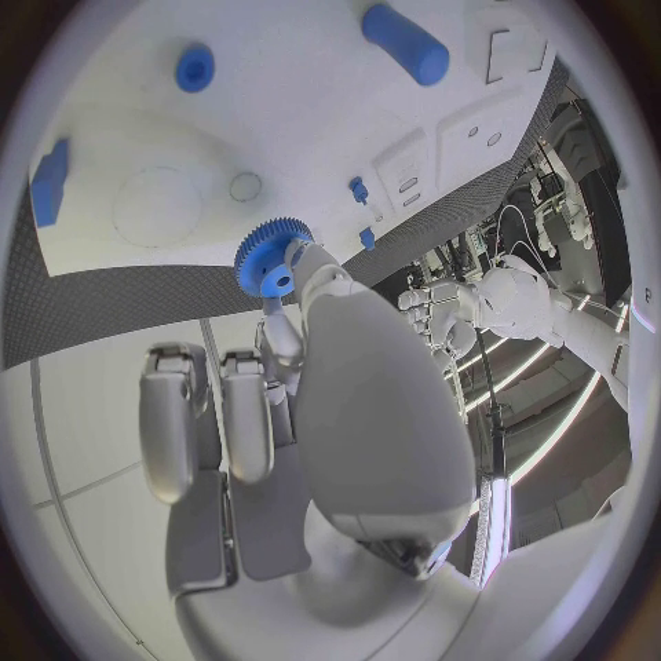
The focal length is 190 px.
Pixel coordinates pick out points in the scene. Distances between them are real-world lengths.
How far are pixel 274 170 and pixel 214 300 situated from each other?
0.601ft

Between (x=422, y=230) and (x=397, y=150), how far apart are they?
0.909 feet

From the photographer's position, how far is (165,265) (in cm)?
13.0

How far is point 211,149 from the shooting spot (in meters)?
0.075

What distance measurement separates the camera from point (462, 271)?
64.0 cm

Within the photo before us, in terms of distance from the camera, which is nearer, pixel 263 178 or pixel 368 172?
pixel 263 178

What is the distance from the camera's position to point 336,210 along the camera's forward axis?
0.191m

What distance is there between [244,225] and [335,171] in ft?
0.292

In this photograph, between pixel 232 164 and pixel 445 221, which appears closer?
pixel 232 164

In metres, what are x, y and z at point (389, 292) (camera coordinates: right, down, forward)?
(0.634, -0.298, 1.755)

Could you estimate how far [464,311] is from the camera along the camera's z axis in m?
0.251

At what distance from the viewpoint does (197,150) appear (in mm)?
71

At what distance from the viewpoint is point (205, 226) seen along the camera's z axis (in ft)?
0.411

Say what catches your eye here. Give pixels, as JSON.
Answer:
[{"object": "blue gear", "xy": [271, 256]}]

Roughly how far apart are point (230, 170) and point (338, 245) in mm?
197

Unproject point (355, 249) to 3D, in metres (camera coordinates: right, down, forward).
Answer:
(0.056, -0.115, 0.318)

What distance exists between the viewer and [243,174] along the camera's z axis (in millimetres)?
103

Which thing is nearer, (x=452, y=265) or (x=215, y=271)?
(x=215, y=271)
